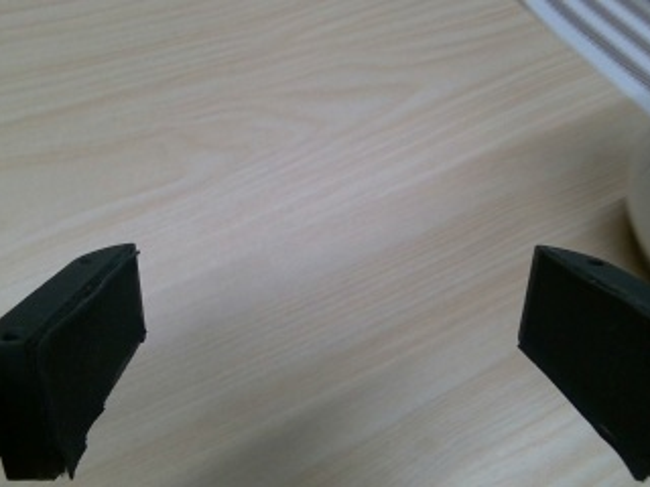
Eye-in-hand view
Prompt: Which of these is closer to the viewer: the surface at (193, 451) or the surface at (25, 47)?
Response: The surface at (193, 451).

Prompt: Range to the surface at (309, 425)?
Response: 0.149 m.

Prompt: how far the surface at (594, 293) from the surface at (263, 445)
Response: 0.110 m.

